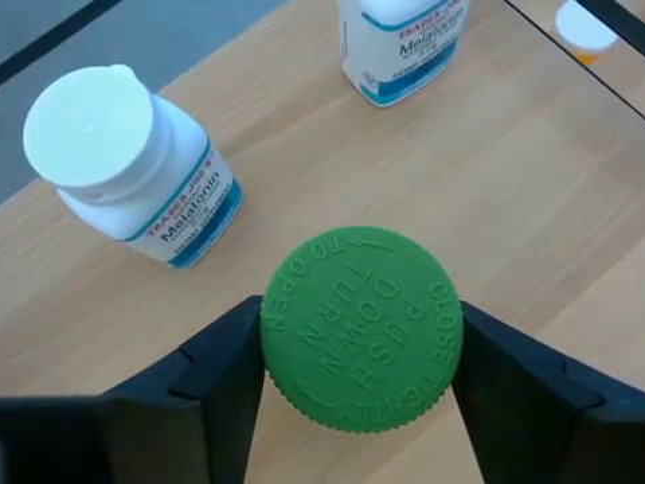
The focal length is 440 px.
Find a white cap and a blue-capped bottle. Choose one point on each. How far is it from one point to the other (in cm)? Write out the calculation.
White cap: at (96, 129), depth ≈ 12.2 cm
Blue-capped bottle: at (125, 155), depth ≈ 12.1 cm
Offset in the image plane ≈ 1.1 cm
Depth offset = 12.2 − 12.1 = 0.1 cm
Distance = √(offset in the image plane² + depth offset²) = √(1.1² + 0.1²) = 1.1 cm
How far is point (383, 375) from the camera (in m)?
0.093
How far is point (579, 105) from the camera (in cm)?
20.3
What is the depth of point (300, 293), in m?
0.097
